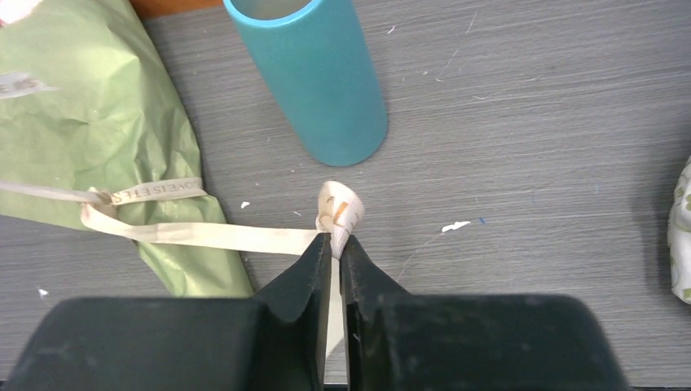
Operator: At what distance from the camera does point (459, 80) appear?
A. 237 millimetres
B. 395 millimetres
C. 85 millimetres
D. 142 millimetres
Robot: B. 395 millimetres
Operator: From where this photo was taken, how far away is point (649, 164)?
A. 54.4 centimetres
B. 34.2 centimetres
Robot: B. 34.2 centimetres
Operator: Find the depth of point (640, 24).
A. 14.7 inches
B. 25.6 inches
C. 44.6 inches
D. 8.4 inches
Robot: A. 14.7 inches
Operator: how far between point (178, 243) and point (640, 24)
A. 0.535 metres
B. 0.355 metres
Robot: A. 0.535 metres
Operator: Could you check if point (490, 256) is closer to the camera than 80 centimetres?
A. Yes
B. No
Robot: A. Yes
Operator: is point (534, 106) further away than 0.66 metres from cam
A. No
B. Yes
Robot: A. No
